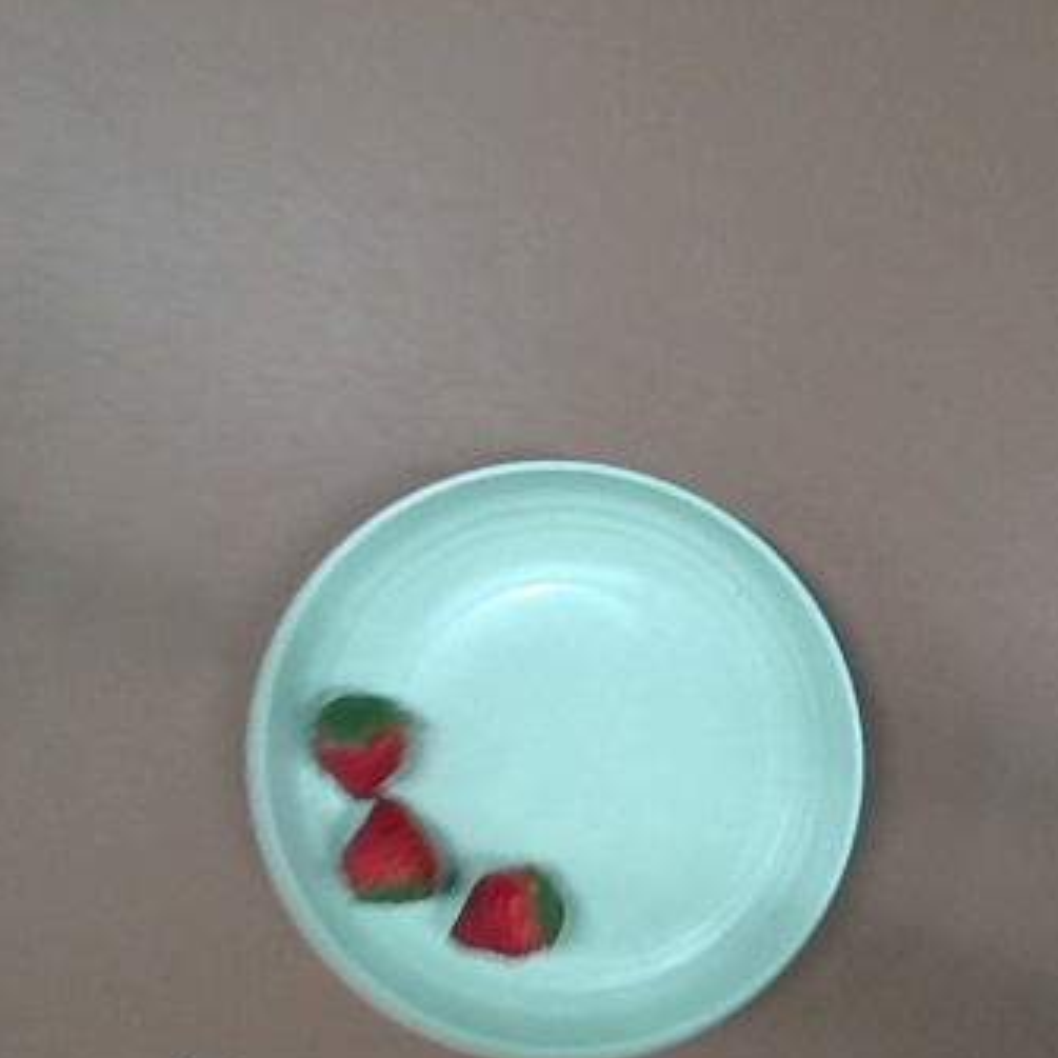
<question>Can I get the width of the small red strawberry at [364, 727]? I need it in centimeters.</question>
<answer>About 3.0 centimeters</answer>
